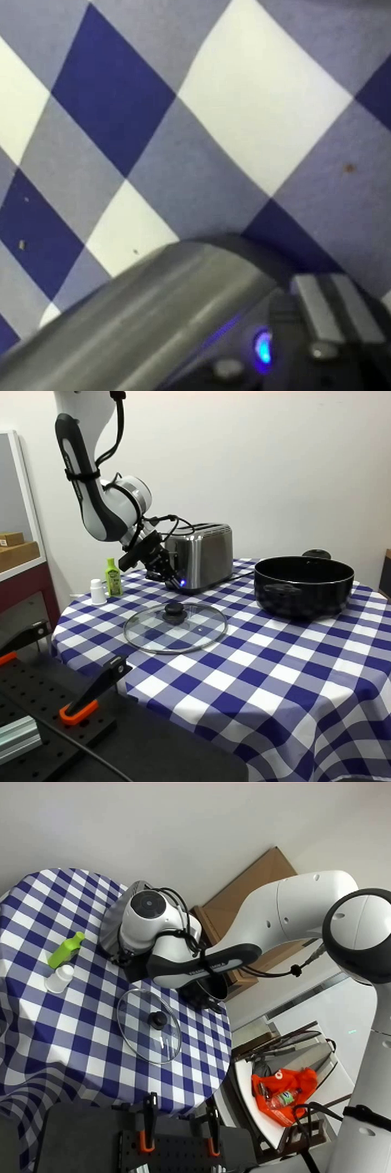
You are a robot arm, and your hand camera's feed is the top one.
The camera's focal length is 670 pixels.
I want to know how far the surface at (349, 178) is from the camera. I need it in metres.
It's 0.194 m away.

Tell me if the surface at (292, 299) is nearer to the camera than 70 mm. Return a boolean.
False

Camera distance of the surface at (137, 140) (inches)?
Depth: 9.4 in.

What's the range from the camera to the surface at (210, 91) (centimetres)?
Estimated at 21.4 cm.

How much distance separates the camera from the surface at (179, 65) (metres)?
Around 0.218 m.

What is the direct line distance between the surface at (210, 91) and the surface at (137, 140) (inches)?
Roughly 1.5 in in a straight line.

